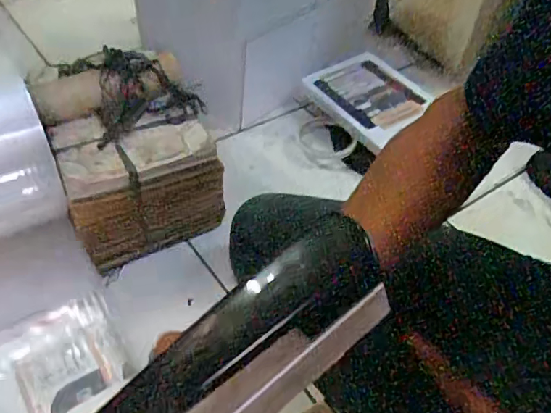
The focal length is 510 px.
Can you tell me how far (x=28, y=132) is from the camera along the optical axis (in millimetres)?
473

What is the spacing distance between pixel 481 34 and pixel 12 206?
0.710 m

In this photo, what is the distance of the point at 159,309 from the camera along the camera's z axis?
532 millimetres

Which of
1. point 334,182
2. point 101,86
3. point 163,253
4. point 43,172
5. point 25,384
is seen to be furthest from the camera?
point 334,182

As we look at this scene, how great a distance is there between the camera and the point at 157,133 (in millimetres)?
536

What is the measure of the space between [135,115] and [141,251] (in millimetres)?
155

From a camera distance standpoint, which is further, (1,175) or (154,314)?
(154,314)

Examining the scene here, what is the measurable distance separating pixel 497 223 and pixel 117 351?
1.715 feet

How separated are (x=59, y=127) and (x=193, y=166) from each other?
0.465ft

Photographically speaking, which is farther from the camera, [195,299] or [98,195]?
[195,299]

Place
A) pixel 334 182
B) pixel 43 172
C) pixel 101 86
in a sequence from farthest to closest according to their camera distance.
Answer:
pixel 334 182 > pixel 101 86 > pixel 43 172

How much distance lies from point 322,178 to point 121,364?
0.387m

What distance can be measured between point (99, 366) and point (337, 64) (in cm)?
56.2

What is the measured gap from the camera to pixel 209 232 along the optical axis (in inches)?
24.66

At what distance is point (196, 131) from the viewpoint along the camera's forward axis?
532 mm

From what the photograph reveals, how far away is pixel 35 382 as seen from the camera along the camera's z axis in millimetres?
439

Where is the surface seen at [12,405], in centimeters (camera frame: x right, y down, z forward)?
(-21.7, 16.5, 42.3)

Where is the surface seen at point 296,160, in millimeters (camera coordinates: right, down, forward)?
(29, -65, 720)

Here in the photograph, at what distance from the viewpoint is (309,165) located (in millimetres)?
719

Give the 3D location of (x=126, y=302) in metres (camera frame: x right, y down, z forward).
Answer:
(-0.153, 0.099, 0.524)

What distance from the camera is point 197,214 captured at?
593 mm

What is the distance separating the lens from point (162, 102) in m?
0.556

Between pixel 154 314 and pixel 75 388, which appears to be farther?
pixel 154 314
